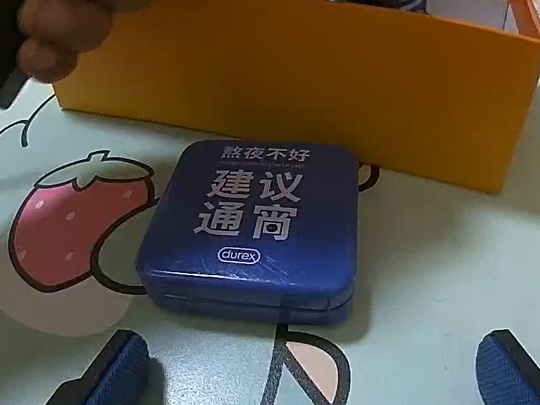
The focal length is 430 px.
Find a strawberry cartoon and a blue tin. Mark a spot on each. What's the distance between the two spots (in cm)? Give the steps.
Strawberry cartoon: pixel (81, 226), depth ≈ 15.6 cm
Blue tin: pixel (253, 233), depth ≈ 12.4 cm
Offset in the image plane ≈ 7.5 cm
Depth offset = 15.6 - 12.4 = 3.2 cm
Total distance = sqrt(offset in the image plane^2 + depth offset^2) = sqrt(7.5^2 + 3.2^2) = 8.2 cm
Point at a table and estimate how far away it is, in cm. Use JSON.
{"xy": [488, 254], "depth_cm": 14.2}
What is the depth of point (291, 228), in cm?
12.5
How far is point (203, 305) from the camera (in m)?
0.123
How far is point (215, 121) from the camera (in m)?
0.184
